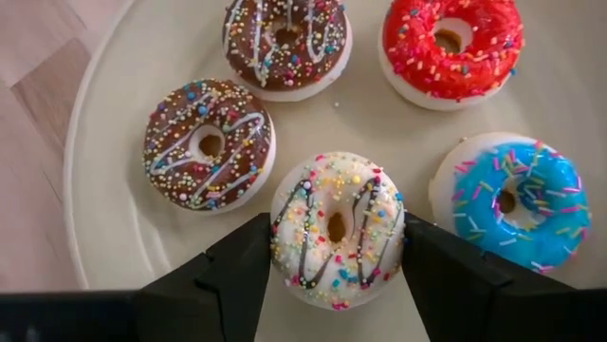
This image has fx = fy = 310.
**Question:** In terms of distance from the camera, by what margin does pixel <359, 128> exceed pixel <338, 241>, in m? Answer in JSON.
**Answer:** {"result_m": 0.021}

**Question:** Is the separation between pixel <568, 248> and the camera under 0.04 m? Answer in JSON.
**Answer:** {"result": false}

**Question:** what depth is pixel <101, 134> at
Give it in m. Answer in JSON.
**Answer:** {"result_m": 0.106}

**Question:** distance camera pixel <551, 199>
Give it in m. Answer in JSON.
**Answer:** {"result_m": 0.094}

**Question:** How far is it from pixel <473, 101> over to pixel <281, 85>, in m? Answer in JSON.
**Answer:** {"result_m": 0.064}

